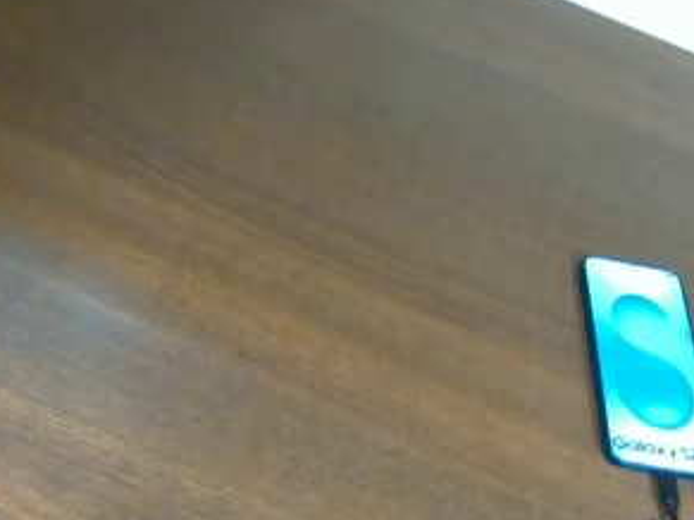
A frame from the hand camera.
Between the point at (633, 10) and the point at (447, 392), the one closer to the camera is the point at (447, 392).
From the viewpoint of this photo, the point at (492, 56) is 70 cm away.
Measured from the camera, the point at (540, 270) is 56 cm away.
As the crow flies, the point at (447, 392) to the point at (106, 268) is 22 cm.
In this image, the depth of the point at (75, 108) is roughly 54 cm.
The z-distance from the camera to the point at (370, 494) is 43 cm.
